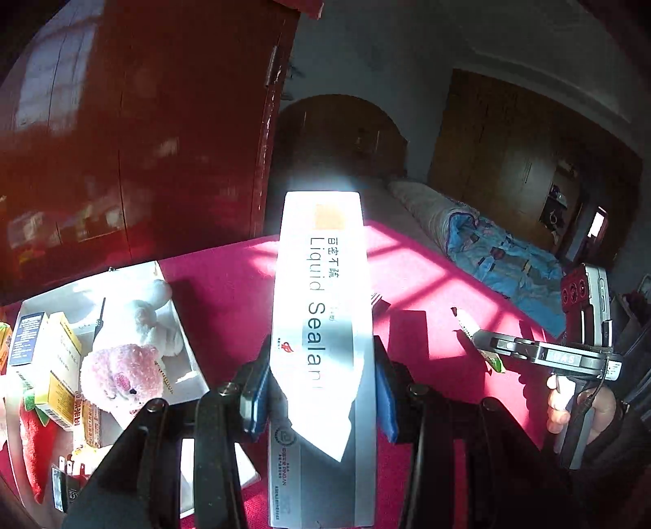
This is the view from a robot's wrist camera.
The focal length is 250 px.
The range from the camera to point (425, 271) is 50 cm.
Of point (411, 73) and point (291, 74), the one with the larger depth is point (411, 73).
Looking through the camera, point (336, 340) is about 10 cm away.
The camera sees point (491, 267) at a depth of 103 cm.
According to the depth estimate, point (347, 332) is 10 cm from the camera.
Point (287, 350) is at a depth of 10 cm.
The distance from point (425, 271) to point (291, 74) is 184 cm.
